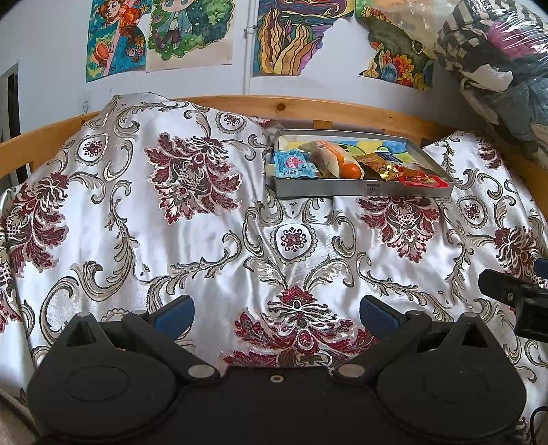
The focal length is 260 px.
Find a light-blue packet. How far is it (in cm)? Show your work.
Position in the image: (291, 166)
Edges: (274, 164), (308, 163)
Apparent size = sqrt((308 - 274)^2 + (164 - 163)^2) = 34 px
True size: about 5.8 cm
Distance = focal length * true size / apparent size = 260 * 5.8 / 34 = 44.4 cm
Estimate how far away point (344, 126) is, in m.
0.580
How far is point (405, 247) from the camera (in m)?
0.357
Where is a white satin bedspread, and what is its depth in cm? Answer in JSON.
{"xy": [154, 204], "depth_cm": 31.7}
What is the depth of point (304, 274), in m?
0.309
